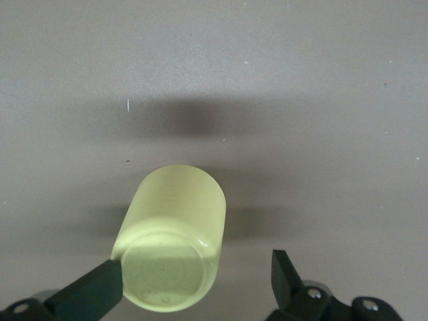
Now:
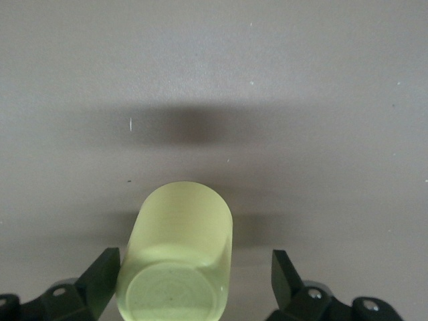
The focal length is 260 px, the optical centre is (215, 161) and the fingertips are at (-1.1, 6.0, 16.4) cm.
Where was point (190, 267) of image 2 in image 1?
[181, 239]
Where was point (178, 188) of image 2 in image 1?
[174, 170]
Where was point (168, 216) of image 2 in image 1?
[162, 193]
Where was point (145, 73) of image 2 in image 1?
[142, 67]
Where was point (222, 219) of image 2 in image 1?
[216, 201]
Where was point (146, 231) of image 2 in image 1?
[140, 207]
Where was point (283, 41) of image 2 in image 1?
[277, 21]
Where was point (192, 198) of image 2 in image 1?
[187, 179]
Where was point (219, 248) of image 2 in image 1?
[211, 225]
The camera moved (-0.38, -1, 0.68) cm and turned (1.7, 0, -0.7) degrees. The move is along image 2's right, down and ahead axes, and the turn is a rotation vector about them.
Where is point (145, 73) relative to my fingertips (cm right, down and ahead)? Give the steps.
Match in image 1: (142, 67)
Lens distortion: small
With the camera's turn undone = (142, 67) rotated by (-1.7, 0, 0.7) degrees = (144, 75)
Parallax in y = 75 - 73 = 2 px, too small to triangulate
Depth ≈ 18.6 cm
Right of the camera = (x - centre x) · depth / focal length = (145 - 215) · 18.6 / 260 = -5.0 cm
Down from the camera = (y - centre y) · depth / focal length = (73 - 161) · 18.6 / 260 = -6.3 cm
From the fingertips = (right, down, depth) - fingertips = (-5.0, -6.3, 18.6) - (-1.1, 6.0, 16.4) = (-3.9, -12.3, 2.2) cm
Between the fingers? no
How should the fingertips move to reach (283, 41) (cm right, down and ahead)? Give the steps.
Match in image 1: (277, 21)
Lens distortion: small
With the camera's turn undone = (277, 21) rotated by (-1.7, 0, 0.7) degrees = (278, 32)
Parallax in y = 32 - 41 = -9 px, too small to triangulate
Depth ≈ 18.5 cm
Right of the camera = (x - centre x) · depth / focal length = (283 - 215) · 18.5 / 260 = 4.8 cm
Down from the camera = (y - centre y) · depth / focal length = (41 - 161) · 18.5 / 260 = -8.5 cm
From the fingertips = (right, down, depth) - fingertips = (4.8, -8.5, 18.5) - (-1.1, 6.0, 16.4) = (5.9, -14.5, 2.1) cm
Between the fingers? no
